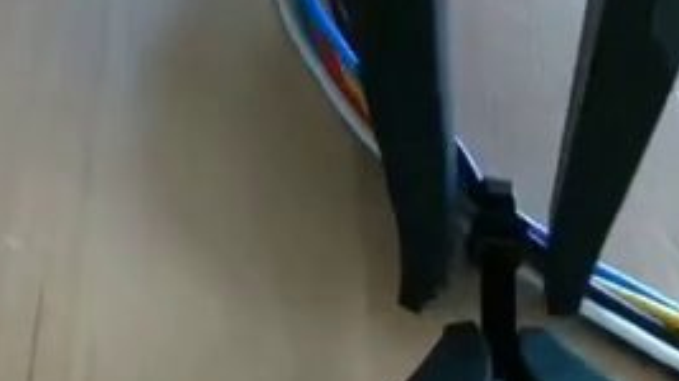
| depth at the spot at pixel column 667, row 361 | 0.12 metres |
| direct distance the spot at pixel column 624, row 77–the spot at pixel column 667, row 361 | 0.05 metres |
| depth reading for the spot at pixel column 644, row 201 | 0.14 metres |
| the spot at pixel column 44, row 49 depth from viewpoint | 0.15 metres |
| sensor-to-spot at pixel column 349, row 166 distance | 0.14 metres |
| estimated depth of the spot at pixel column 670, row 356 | 0.12 metres |
